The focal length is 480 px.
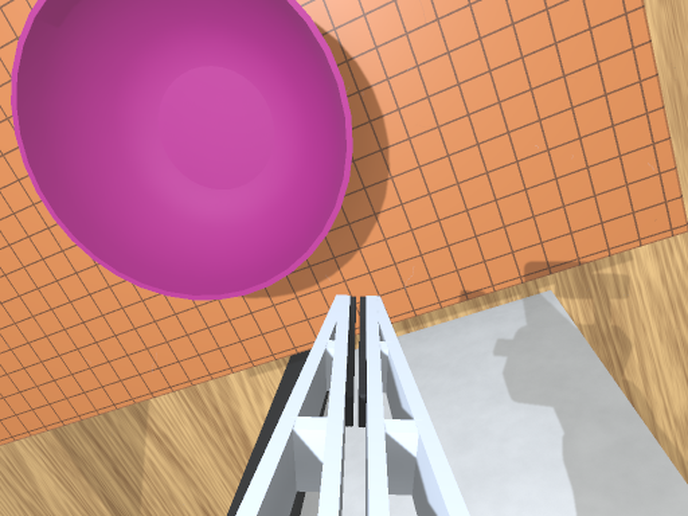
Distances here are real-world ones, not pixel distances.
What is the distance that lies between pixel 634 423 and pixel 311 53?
24.12 inches

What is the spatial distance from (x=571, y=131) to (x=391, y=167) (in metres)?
0.103

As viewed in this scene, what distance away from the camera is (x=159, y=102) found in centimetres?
28.8

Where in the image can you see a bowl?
[184, 137]

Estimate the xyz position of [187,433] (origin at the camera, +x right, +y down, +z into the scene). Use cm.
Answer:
(-39.7, 44.5, 121.5)

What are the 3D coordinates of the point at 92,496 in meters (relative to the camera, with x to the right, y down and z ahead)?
(-0.702, 0.665, 1.335)

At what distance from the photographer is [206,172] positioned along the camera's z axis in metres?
0.300

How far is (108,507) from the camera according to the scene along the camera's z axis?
1.343 meters

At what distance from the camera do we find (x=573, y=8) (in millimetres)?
251

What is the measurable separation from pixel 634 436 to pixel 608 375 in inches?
4.81

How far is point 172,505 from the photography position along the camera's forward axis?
1.312 m

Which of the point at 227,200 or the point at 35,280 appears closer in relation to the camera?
the point at 227,200

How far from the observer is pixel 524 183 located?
28.5cm

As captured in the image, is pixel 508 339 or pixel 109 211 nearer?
pixel 109 211

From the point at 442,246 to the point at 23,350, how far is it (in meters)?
0.328

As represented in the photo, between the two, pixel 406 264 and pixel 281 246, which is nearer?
pixel 281 246

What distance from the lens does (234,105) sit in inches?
11.17

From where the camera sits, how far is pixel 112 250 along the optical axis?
0.912ft
